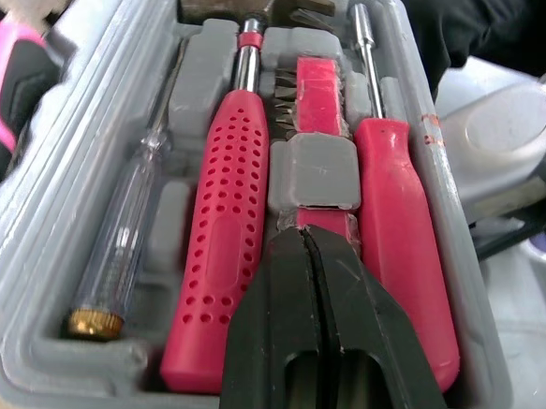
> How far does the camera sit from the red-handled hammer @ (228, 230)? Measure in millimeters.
94 millimeters.
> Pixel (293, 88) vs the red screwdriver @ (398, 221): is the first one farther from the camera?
Yes.
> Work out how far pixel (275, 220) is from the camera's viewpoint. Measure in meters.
0.108 meters.
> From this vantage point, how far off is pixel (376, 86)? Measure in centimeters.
14.3 centimeters.
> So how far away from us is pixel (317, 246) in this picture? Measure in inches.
3.1 inches.
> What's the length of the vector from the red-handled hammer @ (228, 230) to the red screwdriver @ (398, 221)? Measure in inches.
1.9 inches.
